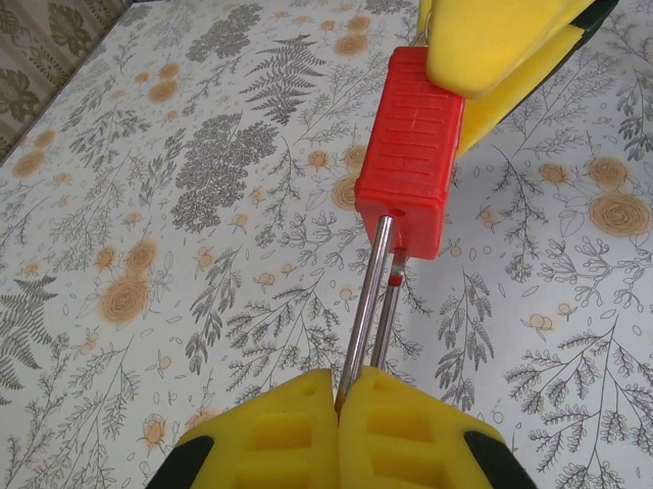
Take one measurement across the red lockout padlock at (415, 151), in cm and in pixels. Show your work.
Physical span ≈ 2.0 cm
Opposite edges: (369, 143), (453, 158)
Span in the image = √((453 − 369)² + (158 − 143)²) = 85 px
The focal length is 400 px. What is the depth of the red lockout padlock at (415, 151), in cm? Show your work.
Distance = focal length × physical span ÷ span in the image = 400 × 2.0 ÷ 85 = 9.4 cm
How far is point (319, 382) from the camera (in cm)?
8.3
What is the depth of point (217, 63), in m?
0.50
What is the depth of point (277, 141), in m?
0.40
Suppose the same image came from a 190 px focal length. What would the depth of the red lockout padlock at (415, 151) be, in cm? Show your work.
Distance = focal length × physical span ÷ span in the image = 190 × 2.0 ÷ 85 = 4.5 cm
